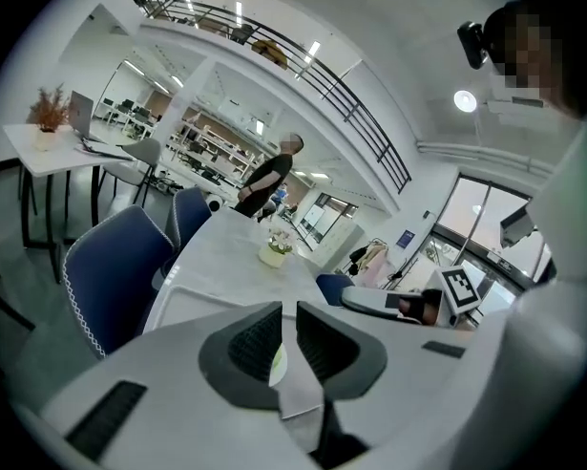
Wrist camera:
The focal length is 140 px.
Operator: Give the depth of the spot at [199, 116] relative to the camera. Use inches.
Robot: 70.4 in
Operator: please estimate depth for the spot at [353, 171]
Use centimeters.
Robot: 306.1 cm
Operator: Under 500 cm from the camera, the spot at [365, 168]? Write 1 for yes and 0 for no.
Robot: 1
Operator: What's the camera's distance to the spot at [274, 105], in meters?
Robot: 2.352 m
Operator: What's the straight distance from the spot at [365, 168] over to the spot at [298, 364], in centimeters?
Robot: 352.5 cm
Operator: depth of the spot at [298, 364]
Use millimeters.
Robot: 294 mm
